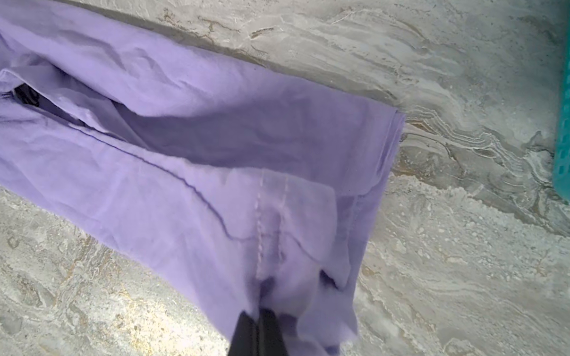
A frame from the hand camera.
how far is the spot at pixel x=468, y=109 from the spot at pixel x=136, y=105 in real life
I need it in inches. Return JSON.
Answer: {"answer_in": 11.9}
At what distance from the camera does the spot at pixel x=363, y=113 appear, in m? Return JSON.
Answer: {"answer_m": 0.282}
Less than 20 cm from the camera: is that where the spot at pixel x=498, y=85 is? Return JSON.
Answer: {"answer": false}
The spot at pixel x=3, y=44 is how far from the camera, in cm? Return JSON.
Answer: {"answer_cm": 31.8}
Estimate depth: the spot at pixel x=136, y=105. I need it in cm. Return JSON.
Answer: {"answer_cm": 30.3}
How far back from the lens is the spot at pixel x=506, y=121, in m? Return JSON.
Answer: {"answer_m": 0.272}
